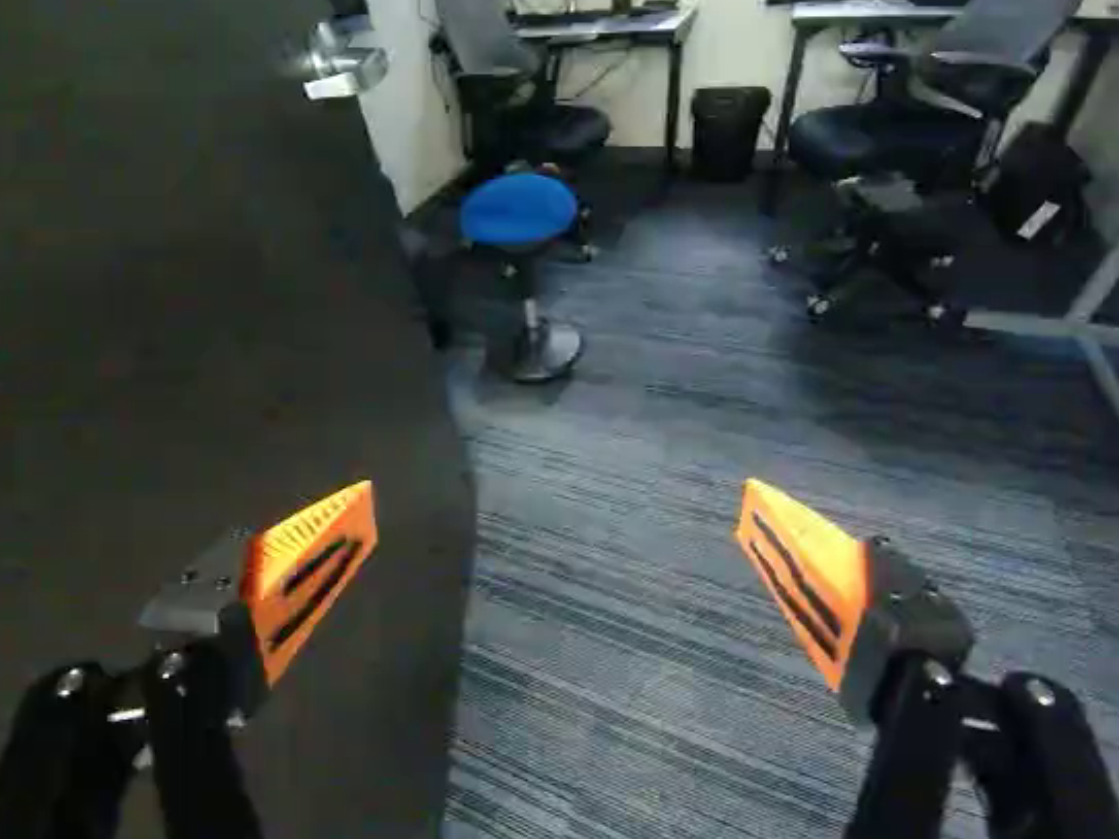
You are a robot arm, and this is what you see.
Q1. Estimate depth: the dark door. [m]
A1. 0.31 meters

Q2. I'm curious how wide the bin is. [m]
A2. 0.32 meters

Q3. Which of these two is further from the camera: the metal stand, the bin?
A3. the bin

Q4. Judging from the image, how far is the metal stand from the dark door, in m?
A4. 2.08 meters

